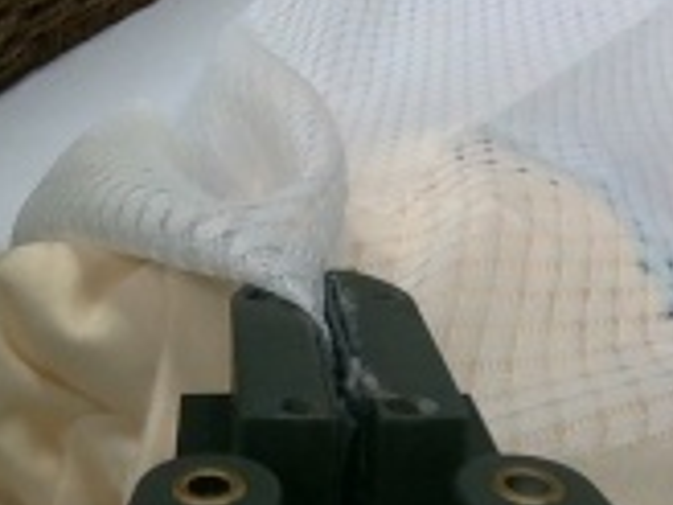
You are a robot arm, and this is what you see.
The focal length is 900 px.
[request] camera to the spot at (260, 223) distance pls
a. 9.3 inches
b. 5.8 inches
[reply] b
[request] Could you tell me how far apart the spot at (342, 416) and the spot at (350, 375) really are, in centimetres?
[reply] 0.7 centimetres
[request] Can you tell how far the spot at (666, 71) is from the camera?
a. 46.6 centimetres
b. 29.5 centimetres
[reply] b
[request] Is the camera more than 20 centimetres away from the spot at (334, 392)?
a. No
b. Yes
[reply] a
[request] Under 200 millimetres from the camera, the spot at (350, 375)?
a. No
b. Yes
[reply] b
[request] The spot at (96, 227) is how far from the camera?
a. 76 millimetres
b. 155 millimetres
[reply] b
